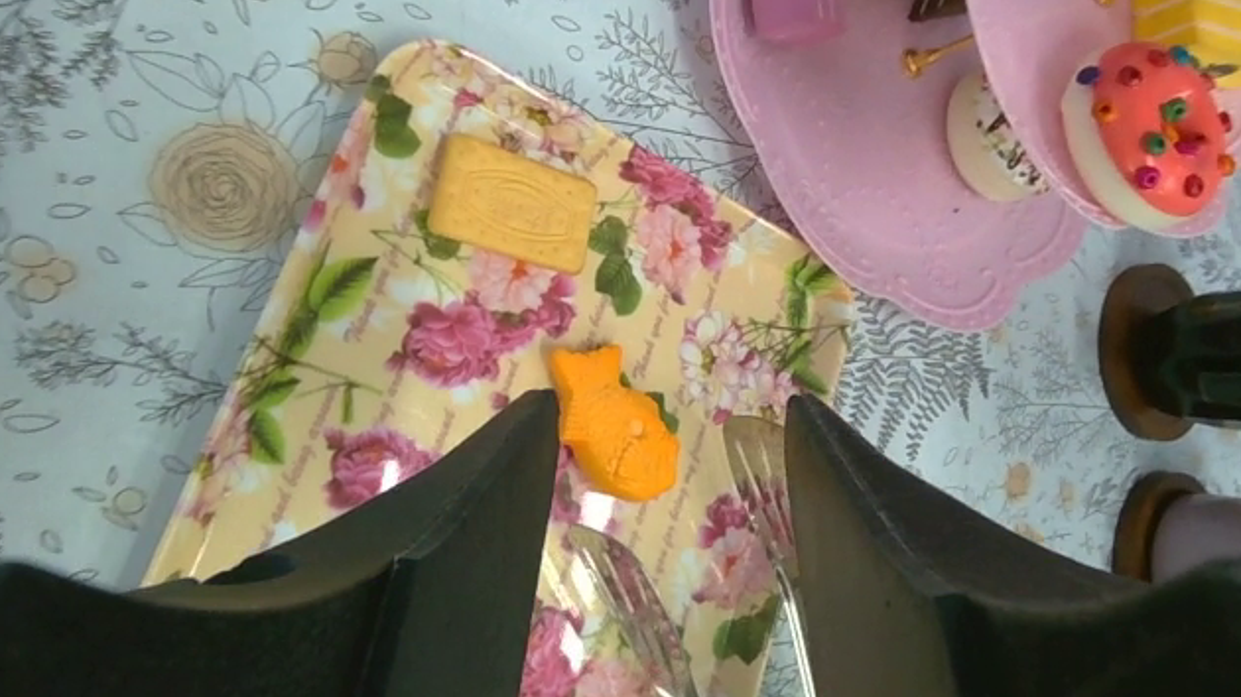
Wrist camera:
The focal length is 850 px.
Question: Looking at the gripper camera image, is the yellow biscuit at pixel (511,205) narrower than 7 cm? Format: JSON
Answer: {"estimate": true}

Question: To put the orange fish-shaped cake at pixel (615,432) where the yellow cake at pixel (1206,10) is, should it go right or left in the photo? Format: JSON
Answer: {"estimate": "right"}

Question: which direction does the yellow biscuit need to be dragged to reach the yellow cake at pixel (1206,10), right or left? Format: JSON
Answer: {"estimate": "right"}

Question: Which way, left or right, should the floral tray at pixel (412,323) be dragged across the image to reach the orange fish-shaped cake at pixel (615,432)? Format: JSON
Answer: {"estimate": "right"}

